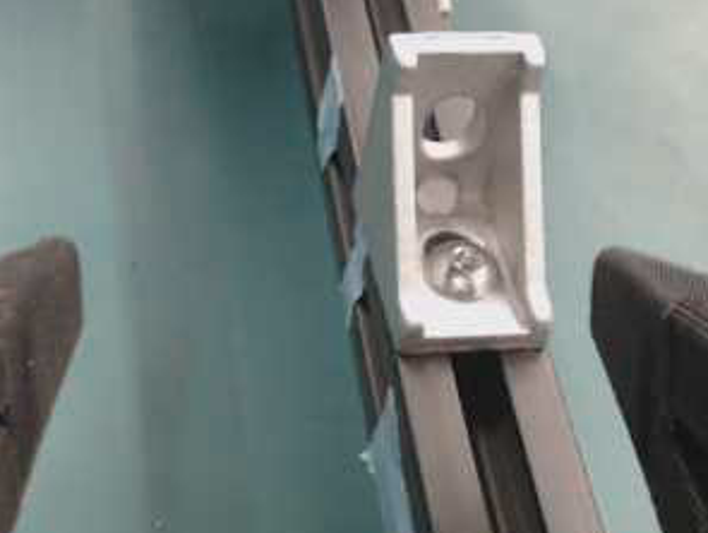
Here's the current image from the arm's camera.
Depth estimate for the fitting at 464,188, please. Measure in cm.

About 19.5cm.

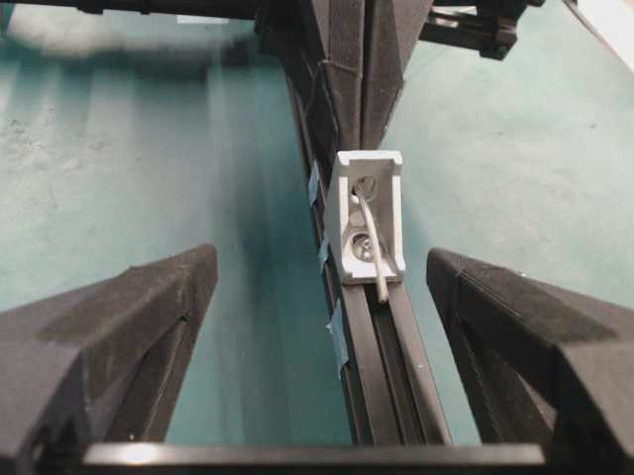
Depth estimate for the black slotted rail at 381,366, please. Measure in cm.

About 16.7cm.

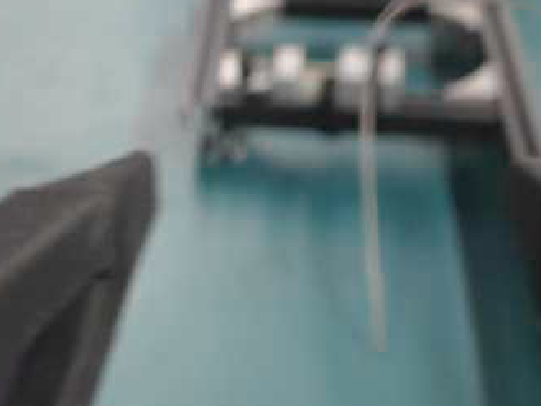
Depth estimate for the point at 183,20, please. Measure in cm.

About 69.1cm.

